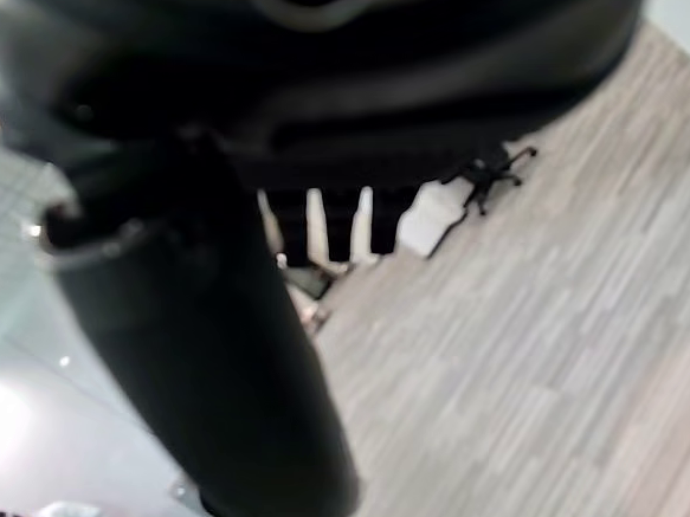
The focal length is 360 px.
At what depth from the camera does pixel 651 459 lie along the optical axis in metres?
0.77

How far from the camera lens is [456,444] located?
1.39m

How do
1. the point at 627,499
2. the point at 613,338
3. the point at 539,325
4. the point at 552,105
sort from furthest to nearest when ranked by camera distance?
the point at 539,325, the point at 613,338, the point at 627,499, the point at 552,105

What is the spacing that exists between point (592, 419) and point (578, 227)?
87.6cm

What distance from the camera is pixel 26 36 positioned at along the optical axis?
5.0 cm

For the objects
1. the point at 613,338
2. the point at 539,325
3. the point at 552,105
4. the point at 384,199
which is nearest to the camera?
the point at 552,105

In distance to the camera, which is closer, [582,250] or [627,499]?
[627,499]

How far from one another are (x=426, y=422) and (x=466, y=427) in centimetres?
31.3

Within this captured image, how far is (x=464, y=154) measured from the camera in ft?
0.27

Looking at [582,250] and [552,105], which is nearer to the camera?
[552,105]

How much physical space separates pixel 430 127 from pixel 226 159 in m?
0.04

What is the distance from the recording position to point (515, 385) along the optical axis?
4.265ft

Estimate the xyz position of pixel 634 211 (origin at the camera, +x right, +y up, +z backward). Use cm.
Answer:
(102.7, 16.6, -129.8)

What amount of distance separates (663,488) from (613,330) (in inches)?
18.25

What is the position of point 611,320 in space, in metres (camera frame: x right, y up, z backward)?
(0.811, -0.189, -1.102)

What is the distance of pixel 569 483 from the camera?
89.2 cm

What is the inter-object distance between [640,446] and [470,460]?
1.966 feet

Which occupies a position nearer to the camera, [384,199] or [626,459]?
[384,199]

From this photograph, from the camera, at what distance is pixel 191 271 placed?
6.1cm

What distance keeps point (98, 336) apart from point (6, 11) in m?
0.05

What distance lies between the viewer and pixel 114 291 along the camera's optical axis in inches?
2.32

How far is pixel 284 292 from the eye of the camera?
0.248 ft

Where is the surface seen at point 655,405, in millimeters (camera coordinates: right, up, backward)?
(726, -344, -835)
